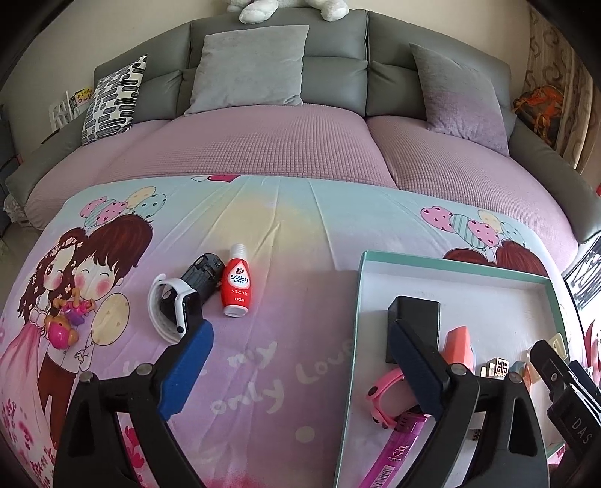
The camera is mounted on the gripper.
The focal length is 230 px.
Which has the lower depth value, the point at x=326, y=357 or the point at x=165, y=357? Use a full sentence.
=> Comparing the point at x=326, y=357 with the point at x=165, y=357, the nearer to the camera is the point at x=165, y=357.
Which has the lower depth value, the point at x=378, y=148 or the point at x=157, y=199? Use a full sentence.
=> Comparing the point at x=378, y=148 with the point at x=157, y=199, the nearer to the camera is the point at x=157, y=199.
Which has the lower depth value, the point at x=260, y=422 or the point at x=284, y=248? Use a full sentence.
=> Comparing the point at x=260, y=422 with the point at x=284, y=248, the nearer to the camera is the point at x=260, y=422.
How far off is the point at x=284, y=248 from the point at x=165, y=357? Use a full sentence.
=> The point at x=165, y=357 and the point at x=284, y=248 sit about 18.0 centimetres from each other.
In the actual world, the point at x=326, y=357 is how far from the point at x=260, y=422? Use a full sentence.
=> The distance separating the point at x=326, y=357 and the point at x=260, y=422 is roughly 7.5 centimetres.
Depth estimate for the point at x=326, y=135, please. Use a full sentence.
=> The camera is separated from the point at x=326, y=135 by 46.3 centimetres.
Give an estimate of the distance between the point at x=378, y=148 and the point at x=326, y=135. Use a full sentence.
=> The estimated distance from the point at x=326, y=135 to the point at x=378, y=148 is 17.1 centimetres.
